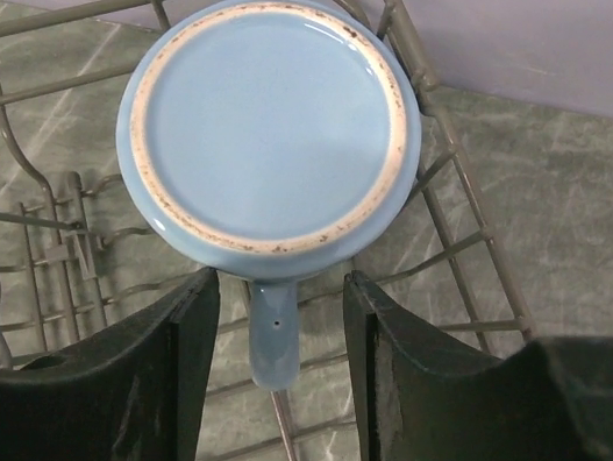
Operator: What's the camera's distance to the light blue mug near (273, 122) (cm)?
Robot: 14.4 centimetres
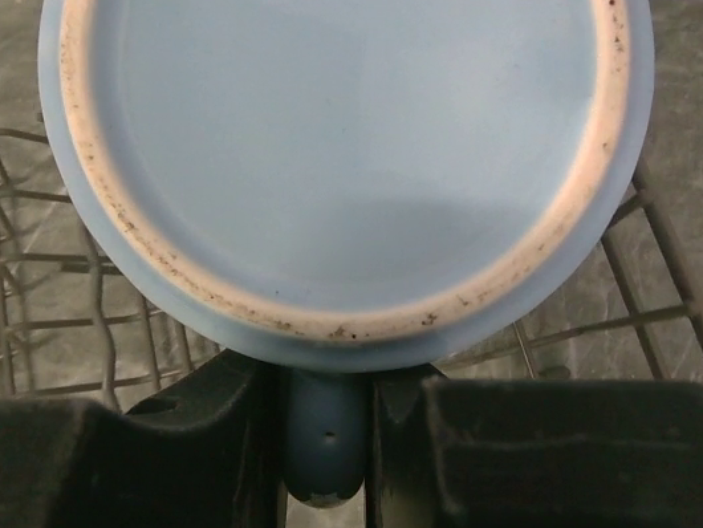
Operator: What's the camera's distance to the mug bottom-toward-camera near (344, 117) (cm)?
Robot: 8.6 centimetres
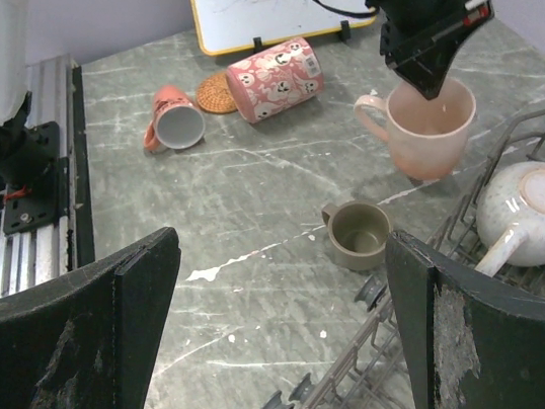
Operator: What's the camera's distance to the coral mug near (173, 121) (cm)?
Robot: 55.1 centimetres
